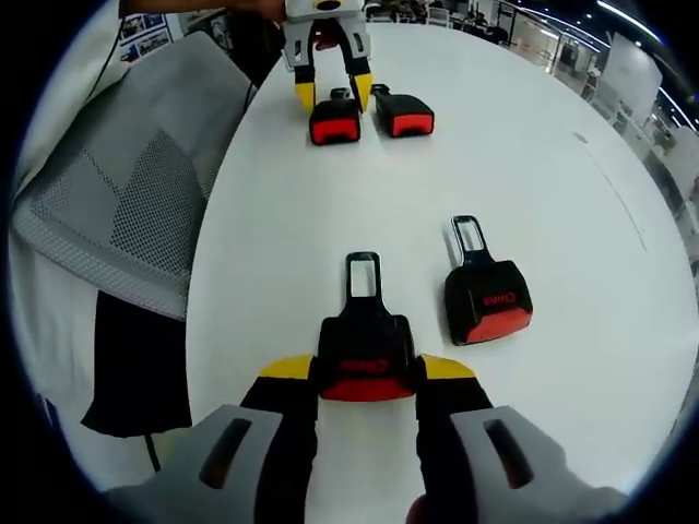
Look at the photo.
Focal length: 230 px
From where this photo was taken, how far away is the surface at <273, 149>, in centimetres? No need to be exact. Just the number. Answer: 23
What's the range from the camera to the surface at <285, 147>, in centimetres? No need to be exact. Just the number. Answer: 23
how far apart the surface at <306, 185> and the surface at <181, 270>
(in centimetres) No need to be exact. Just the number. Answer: 15
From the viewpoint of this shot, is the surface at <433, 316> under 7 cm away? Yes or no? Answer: no
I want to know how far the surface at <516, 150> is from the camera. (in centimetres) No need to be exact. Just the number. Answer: 22
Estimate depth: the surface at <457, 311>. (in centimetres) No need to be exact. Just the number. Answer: 13
